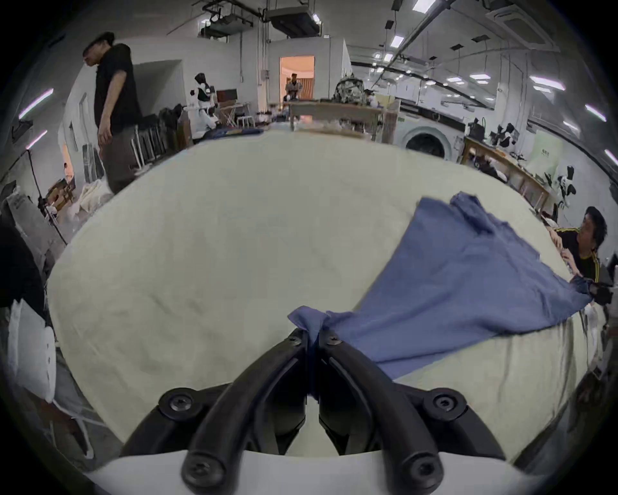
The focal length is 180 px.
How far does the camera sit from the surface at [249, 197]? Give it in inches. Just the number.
13.0
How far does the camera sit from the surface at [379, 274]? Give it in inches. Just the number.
8.6
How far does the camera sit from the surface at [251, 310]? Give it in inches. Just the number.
7.0
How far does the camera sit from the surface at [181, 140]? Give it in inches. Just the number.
124.5
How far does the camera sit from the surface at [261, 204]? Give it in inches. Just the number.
12.3
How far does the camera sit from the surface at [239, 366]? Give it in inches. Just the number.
5.5
